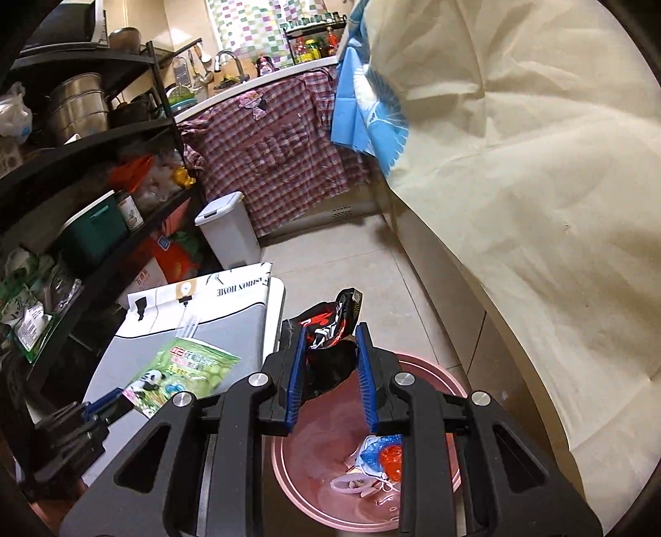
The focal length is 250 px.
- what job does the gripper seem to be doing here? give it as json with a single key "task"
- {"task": "putting empty snack wrappers into a basin"}
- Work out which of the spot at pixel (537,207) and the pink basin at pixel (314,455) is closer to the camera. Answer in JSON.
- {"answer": "spot at pixel (537,207)"}
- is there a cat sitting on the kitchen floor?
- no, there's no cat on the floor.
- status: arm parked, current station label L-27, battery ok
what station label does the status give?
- the station label is L-27.
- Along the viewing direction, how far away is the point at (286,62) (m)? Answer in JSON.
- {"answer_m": 1.206}
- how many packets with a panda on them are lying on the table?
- just one
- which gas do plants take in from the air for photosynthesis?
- carbon dioxide
